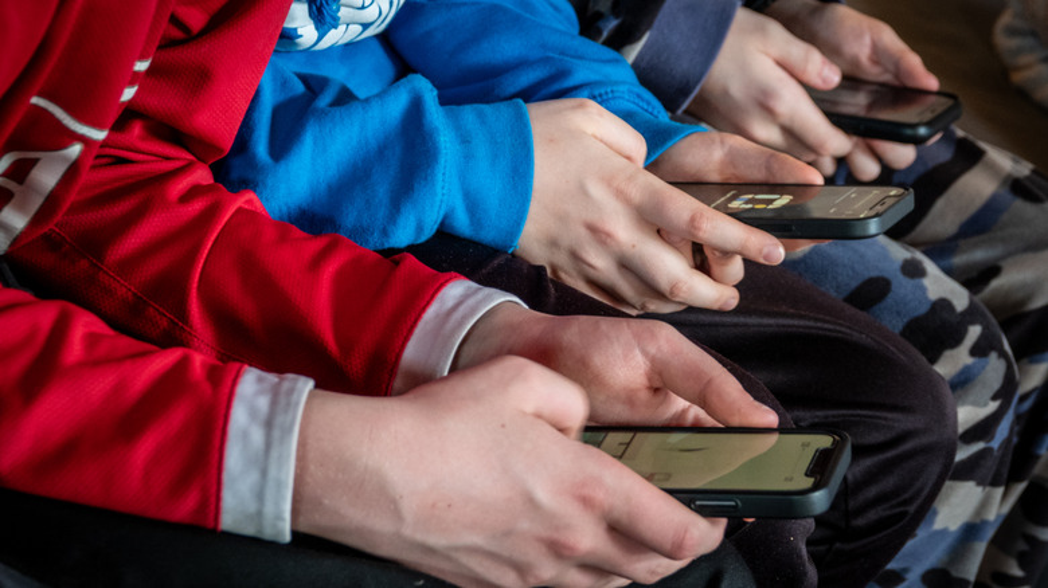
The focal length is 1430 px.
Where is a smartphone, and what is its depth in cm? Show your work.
Pixel: (732, 467)
Edge pixels: (582, 438), (843, 478)
Size in the image = sqrt((843 - 582)^2 + (478 - 438)^2) = 264 px
Physical size ≈ 13.7 cm
Depth = focal length * physical size / size in the image = 1430 * 13.7 / 264 = 74.2 cm
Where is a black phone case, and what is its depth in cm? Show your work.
Pixel: (766, 500)
Edge pixels: (589, 430), (839, 483)
Size in the image = sqrt((839 - 589)^2 + (483 - 430)^2) = 256 px
Physical size ≈ 12.8 cm
Depth = focal length * physical size / size in the image = 1430 * 12.8 / 256 = 71.5 cm
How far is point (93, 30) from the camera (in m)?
0.728
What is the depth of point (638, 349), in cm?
79.0
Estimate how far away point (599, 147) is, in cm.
94.2
